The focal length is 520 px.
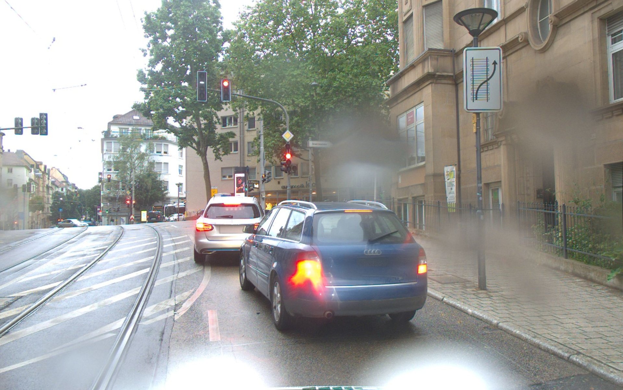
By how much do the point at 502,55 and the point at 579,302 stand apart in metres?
3.80

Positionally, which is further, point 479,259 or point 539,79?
point 539,79

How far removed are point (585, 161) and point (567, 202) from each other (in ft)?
9.63

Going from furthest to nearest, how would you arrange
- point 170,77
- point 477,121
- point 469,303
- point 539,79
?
1. point 170,77
2. point 477,121
3. point 539,79
4. point 469,303

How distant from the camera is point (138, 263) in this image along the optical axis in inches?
470

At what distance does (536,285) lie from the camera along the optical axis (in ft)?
27.9

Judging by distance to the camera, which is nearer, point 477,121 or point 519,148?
point 519,148

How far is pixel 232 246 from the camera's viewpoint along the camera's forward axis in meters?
11.3

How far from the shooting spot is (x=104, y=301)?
25.2 ft

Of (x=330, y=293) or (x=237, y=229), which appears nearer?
(x=330, y=293)

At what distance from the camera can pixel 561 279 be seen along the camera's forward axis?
8.99 meters

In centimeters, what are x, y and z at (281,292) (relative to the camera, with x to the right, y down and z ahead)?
(-40, 112, 607)

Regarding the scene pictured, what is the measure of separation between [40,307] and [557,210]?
9.24 m

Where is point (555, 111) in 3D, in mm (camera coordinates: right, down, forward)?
(5938, -1890, 13042)

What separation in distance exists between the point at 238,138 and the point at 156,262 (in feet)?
172

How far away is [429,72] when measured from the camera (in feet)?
59.2

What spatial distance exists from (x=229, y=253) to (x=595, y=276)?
23.3ft

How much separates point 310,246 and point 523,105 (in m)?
10.9

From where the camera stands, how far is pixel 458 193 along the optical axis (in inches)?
712

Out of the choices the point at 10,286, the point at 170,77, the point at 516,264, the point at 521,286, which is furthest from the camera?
the point at 170,77

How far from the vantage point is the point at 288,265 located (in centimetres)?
595

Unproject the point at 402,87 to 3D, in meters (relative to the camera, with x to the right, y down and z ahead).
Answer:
(3.44, -3.97, 20.93)

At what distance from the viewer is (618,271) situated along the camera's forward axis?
810 cm
